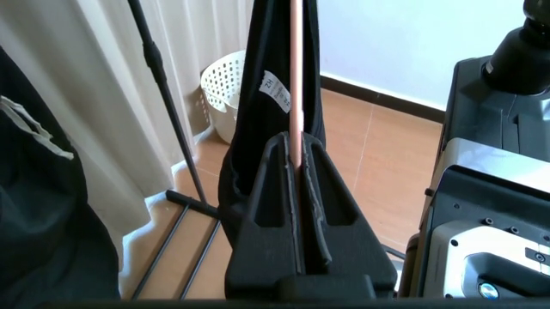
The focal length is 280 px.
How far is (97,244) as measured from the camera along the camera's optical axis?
49.4 cm

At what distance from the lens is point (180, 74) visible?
3.445 ft

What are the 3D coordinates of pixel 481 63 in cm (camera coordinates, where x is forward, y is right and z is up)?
(46.2, 35.2, 15.4)

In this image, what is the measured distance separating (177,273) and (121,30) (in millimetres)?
881

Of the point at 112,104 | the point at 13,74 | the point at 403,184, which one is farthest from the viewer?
the point at 403,184

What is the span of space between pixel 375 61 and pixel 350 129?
39.5 cm

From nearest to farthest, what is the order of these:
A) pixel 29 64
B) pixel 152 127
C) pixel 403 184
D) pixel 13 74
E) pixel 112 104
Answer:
pixel 13 74, pixel 29 64, pixel 112 104, pixel 152 127, pixel 403 184

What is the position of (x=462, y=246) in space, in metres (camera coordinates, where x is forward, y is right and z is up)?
(0.307, 0.213, -0.103)

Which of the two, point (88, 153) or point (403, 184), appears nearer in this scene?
point (88, 153)

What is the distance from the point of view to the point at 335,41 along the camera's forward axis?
1553mm

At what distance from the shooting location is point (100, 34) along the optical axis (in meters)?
0.669

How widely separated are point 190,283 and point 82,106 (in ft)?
2.426

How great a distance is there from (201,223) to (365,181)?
31.76 inches

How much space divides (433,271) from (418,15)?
1326 mm

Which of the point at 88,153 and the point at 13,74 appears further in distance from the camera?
the point at 88,153

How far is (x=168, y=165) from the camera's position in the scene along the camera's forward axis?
1.254 meters

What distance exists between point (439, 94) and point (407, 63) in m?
0.261

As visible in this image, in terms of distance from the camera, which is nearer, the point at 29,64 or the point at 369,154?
the point at 29,64

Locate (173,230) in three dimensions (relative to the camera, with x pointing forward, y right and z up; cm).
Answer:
(118.8, -42.5, -32.5)

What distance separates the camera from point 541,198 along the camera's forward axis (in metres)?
0.333

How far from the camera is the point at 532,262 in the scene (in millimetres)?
293

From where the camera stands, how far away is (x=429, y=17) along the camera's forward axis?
1247 millimetres

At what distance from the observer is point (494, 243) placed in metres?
0.307
